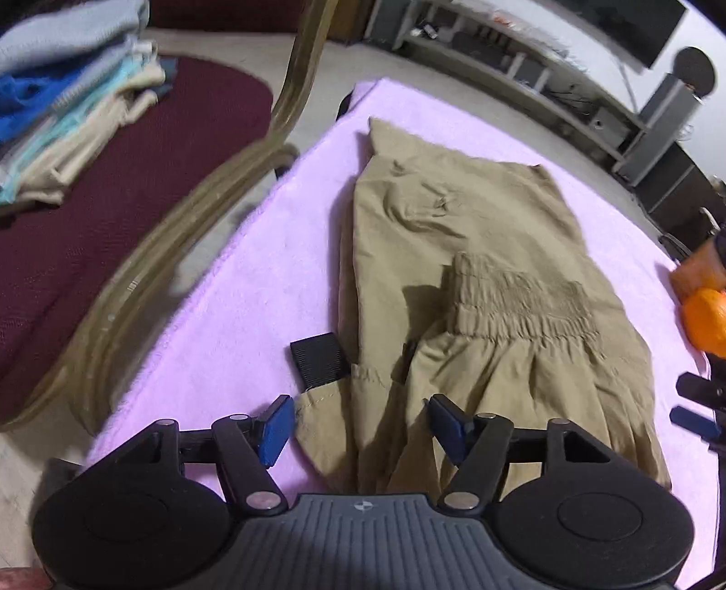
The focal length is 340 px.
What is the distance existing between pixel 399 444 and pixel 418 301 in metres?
0.087

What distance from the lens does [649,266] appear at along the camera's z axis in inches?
15.42

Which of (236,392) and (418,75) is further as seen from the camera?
(418,75)

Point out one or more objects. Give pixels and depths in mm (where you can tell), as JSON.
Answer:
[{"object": "purple cover", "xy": [254, 291], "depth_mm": 193}, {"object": "dark red chair", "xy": [135, 190], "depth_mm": 162}, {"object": "tan cloth pants", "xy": [477, 282]}]

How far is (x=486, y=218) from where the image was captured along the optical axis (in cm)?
27.2

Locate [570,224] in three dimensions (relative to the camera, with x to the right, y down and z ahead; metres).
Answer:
(0.220, -0.080, 0.308)

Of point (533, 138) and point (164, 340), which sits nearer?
point (164, 340)

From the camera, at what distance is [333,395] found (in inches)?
6.43

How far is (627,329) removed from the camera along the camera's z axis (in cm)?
25.1

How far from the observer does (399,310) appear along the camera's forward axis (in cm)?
19.7

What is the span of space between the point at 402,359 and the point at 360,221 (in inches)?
3.68

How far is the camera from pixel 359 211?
22.4cm

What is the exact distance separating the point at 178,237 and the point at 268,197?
8.0cm

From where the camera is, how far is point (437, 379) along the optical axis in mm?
164

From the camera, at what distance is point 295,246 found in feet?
0.720

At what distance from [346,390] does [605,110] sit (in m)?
2.461

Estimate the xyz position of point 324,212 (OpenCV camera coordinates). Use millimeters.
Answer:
(-28, -61, 244)

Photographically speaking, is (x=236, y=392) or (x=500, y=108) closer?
(x=236, y=392)
